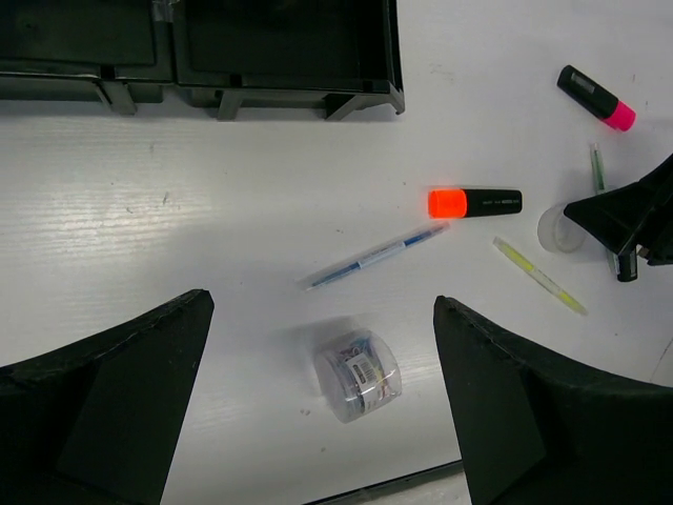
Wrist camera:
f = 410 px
Check whether the width of the orange-ended marker is under 4 centimeters.
yes

So how far is the orange-ended marker at 452,202 from the thin blue pen at 386,251? Report lengths in cm.
7.8 centimeters

What's the depth of the orange-ended marker in this frame? Report lengths in cm.
38.2 centimeters

